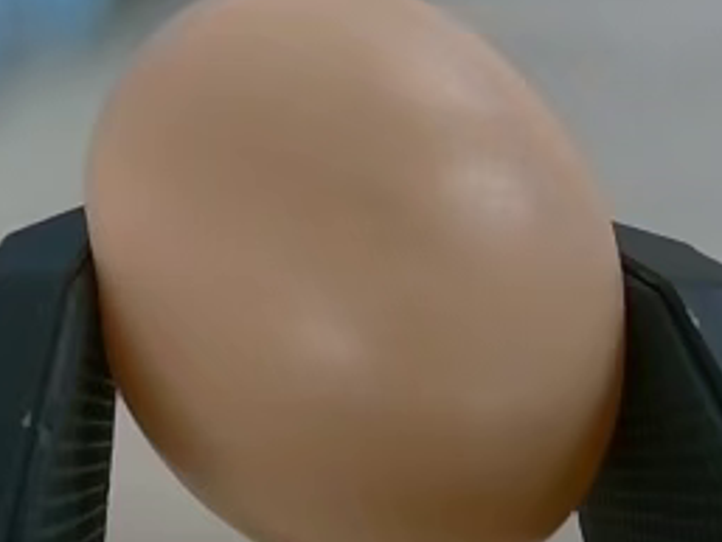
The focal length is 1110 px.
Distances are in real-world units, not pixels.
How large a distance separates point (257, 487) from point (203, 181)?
22 millimetres

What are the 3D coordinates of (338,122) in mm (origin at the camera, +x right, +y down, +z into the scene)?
(-2, -11, 80)

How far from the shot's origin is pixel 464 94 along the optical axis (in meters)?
0.082

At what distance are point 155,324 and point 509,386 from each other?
0.083ft

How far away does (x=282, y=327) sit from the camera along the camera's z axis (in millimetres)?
77

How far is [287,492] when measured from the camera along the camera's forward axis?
0.253 feet

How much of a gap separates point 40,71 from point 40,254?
81 millimetres

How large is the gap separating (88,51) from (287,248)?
0.299ft

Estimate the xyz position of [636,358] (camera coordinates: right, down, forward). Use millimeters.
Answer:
(20, 6, 83)

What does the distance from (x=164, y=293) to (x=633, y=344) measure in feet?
0.113

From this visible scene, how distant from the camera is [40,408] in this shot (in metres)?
0.067

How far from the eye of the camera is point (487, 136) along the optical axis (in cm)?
8.1

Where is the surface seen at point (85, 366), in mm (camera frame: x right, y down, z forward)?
(-20, 7, 77)

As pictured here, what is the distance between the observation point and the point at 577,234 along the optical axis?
8.1cm

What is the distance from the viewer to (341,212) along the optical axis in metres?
0.078

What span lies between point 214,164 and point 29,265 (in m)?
0.015

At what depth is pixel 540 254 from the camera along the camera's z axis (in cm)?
7.9

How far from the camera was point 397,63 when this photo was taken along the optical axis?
3.22 inches
